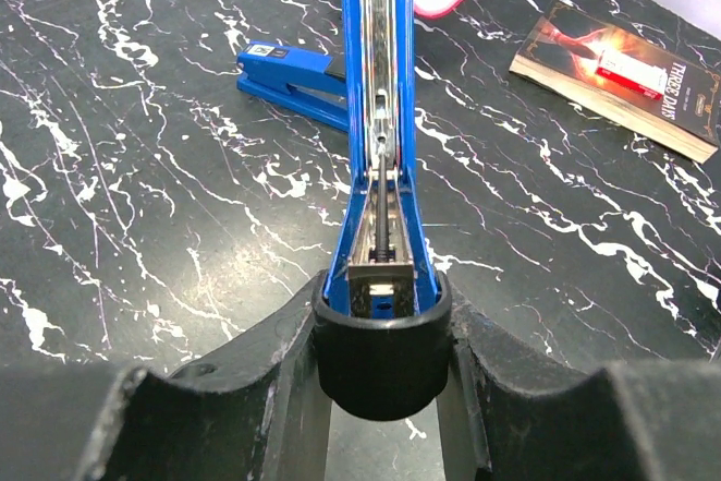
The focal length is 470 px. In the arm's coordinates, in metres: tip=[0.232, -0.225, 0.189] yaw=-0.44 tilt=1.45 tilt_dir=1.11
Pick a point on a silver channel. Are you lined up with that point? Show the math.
Silver channel: pixel (377, 127)
Where the gripper would land if it went straight down: (382, 280)
Error right in the picture ≈ -0.010 m
Error up in the picture ≈ 0.012 m
Picture right, in the arm's axes = (cos(yaw), sin(yaw)) = (cos(-0.44), sin(-0.44)) = (0.905, -0.426)
Picture up, in the arm's axes = (-sin(yaw), cos(yaw)) = (0.426, 0.905)
Move = error right · picture right + error up · picture up = -0.010 · (0.905, -0.426) + 0.012 · (0.426, 0.905) = (-0.004, 0.015) m
Target = tip + move = (0.232, -0.225) + (-0.004, 0.015) = (0.228, -0.210) m
Length of the move = √((-0.004)² + 0.015²) = 0.016 m
Lined up (within 0.02 m)? 0.016 < 0.02, so yes
